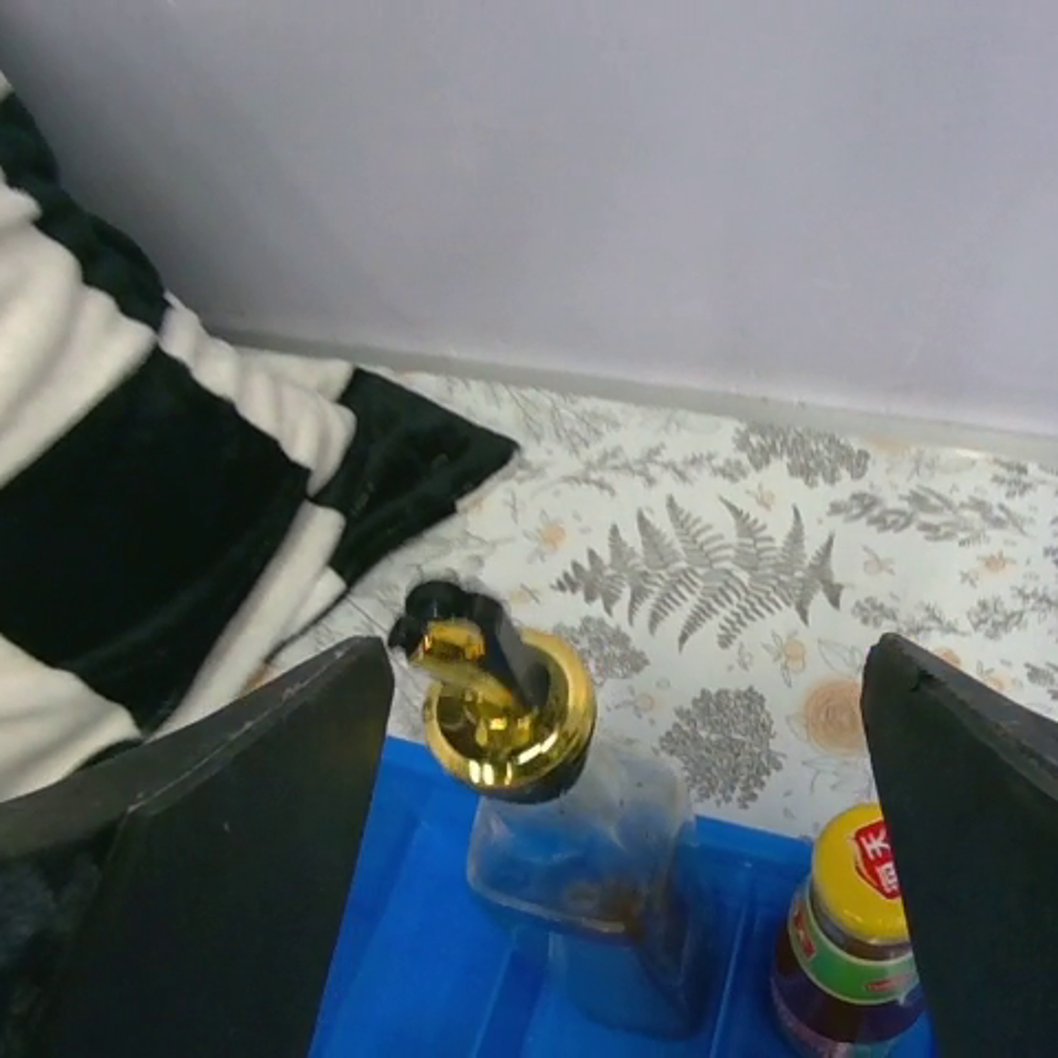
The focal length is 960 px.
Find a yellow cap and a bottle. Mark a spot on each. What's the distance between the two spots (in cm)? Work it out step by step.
Yellow cap: pixel (854, 869), depth ≈ 23.4 cm
Bottle: pixel (580, 843), depth ≈ 22.8 cm
Difference across the image ≈ 6.8 cm
Depth difference = 23.4 − 22.8 = 0.6 cm
Distance = √(difference across the image² + depth difference²) = √(6.8² + 0.6²) = 6.8 cm
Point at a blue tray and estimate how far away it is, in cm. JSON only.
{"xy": [433, 992], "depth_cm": 41.2}
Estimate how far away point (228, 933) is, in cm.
9.2
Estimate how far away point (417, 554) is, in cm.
55.7
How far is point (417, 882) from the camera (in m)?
0.438
